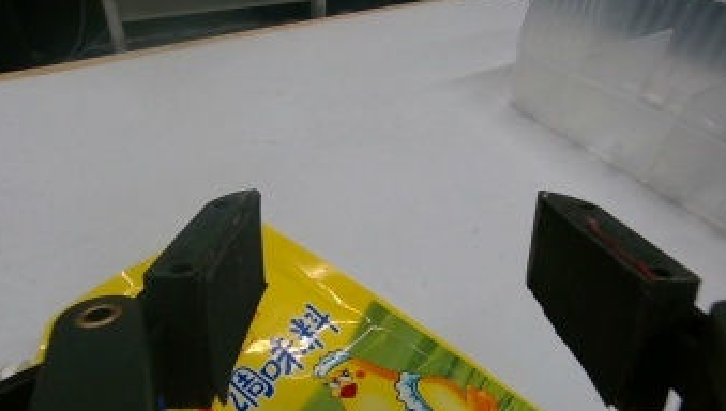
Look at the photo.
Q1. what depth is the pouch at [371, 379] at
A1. 190 mm

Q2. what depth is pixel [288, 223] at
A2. 273 mm

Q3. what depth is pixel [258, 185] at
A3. 297 mm

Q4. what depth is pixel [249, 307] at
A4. 92 mm

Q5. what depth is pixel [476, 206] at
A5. 298 mm

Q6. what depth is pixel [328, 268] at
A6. 232 mm

